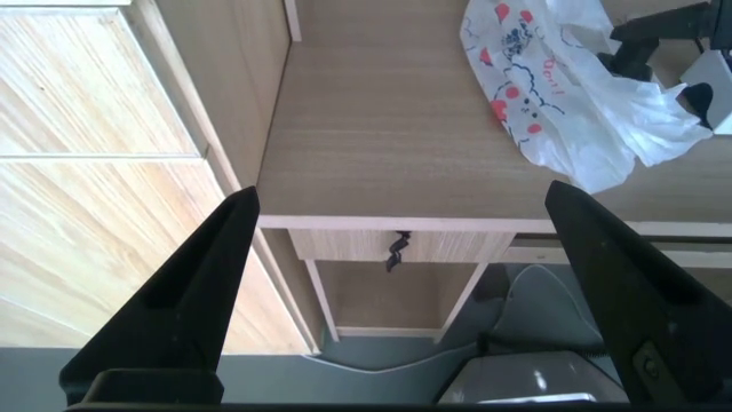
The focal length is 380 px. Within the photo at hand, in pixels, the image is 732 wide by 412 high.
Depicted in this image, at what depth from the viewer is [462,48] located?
579mm

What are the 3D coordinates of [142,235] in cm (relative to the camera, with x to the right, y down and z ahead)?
(-24.8, 2.2, 43.3)

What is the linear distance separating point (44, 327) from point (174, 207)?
2.192 ft

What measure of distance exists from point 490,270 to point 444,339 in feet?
0.83

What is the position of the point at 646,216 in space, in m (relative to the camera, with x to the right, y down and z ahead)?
(0.312, 0.001, 0.414)

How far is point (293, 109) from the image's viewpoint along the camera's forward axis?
50.6cm

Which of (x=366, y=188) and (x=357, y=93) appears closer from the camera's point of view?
(x=366, y=188)

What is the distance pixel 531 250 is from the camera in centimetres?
50.8

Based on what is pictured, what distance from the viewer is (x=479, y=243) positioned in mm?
488

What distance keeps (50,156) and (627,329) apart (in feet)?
1.33

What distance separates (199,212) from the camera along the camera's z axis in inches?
15.37

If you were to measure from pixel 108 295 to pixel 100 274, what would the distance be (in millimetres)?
92

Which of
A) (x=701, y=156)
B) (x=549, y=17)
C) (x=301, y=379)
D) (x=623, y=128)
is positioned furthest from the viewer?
(x=301, y=379)

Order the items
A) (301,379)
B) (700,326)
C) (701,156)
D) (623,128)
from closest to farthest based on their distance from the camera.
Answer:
1. (700,326)
2. (623,128)
3. (701,156)
4. (301,379)

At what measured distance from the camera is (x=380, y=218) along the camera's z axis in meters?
0.41

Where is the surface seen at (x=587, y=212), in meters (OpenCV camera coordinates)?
(0.064, -0.001, 0.107)

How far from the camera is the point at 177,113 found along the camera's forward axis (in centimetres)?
27.9

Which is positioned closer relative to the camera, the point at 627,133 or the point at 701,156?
the point at 627,133

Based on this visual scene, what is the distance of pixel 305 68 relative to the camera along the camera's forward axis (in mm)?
553

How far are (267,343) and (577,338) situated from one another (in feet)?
2.62

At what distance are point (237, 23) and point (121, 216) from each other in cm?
23.0

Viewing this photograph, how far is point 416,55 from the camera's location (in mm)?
571

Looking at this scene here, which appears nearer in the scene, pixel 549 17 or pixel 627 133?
pixel 627 133
